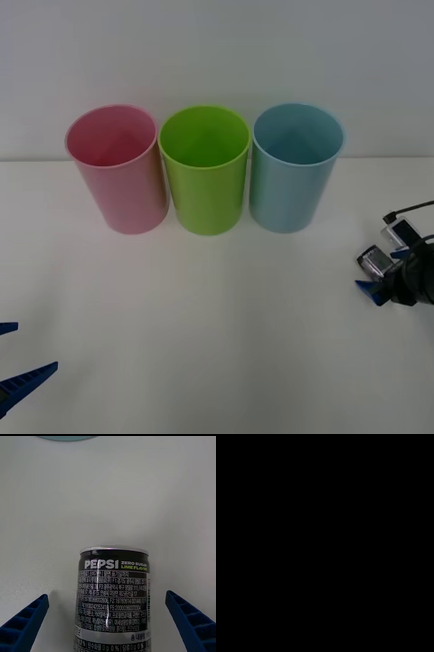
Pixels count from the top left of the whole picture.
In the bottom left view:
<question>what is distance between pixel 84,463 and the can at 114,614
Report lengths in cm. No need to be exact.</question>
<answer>Around 15 centimeters.</answer>
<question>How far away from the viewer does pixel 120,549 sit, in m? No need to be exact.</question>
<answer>0.11 meters or so.</answer>
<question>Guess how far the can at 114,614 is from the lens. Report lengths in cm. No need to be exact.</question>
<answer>Its depth is about 10 centimeters.</answer>
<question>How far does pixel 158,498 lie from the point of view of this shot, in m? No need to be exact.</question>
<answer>Roughly 0.18 meters.</answer>
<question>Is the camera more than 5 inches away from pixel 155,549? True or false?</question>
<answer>true</answer>
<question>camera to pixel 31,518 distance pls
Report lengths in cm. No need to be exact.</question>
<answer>It's roughly 16 centimeters from the lens.</answer>
